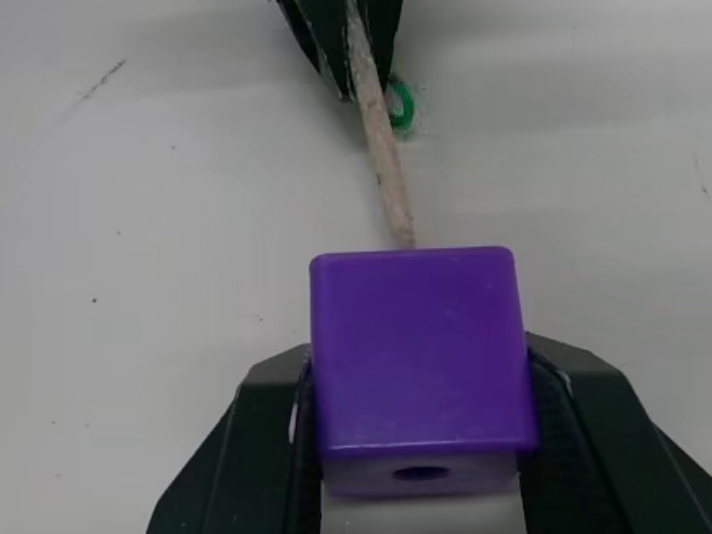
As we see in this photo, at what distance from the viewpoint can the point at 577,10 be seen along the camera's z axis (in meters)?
0.16

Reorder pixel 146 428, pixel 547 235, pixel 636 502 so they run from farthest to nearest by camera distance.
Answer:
pixel 547 235 → pixel 146 428 → pixel 636 502

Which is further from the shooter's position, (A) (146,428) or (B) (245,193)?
(B) (245,193)

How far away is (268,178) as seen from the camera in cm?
13.4

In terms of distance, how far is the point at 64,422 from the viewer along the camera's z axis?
10.7 centimetres

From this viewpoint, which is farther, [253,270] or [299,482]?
[253,270]

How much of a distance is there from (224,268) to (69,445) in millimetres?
42

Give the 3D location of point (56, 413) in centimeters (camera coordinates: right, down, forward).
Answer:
(-5.2, 2.5, 10.8)

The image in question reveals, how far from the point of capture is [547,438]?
0.248 ft

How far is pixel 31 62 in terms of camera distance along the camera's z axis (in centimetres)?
15.7

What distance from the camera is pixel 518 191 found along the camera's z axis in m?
0.13

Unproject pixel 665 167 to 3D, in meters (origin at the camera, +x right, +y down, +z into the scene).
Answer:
(0.066, -0.021, 0.138)

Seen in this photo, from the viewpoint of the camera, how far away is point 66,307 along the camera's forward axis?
0.12 meters

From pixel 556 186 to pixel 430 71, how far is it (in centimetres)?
4.1

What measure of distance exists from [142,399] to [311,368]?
0.04m

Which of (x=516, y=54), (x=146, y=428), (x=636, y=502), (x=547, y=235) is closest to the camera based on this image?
(x=636, y=502)

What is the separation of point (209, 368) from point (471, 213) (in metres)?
0.06

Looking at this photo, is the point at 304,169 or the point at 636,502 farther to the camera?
the point at 304,169

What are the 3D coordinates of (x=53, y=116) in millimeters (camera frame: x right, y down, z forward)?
(-69, -34, 146)

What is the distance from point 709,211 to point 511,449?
0.278 feet

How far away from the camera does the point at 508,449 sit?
2.97 inches

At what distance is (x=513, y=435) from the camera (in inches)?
2.98

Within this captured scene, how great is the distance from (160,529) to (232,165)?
3.53 inches
